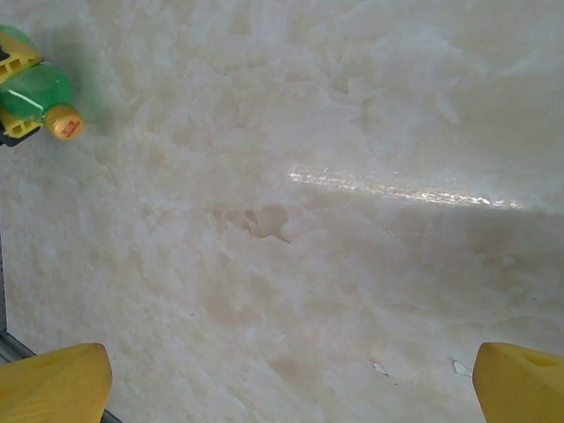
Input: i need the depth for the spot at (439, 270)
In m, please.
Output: 0.215
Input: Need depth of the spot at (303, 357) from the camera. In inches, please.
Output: 10.9
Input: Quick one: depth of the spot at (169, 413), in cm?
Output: 38.2
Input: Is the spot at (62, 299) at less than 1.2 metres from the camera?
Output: Yes
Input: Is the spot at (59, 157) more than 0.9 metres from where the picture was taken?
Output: No
